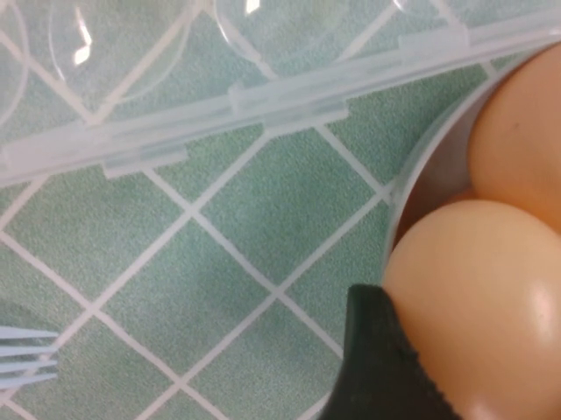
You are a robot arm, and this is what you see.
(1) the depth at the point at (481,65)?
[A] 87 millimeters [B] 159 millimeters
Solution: B
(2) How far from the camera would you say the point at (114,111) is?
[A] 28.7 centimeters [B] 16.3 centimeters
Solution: B
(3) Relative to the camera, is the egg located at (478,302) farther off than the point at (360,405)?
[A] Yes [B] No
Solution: A
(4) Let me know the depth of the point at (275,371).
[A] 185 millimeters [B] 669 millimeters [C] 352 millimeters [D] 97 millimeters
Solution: A
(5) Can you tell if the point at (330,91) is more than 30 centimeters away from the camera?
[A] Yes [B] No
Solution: B
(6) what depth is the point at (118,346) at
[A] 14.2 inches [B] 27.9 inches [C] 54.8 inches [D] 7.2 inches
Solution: D
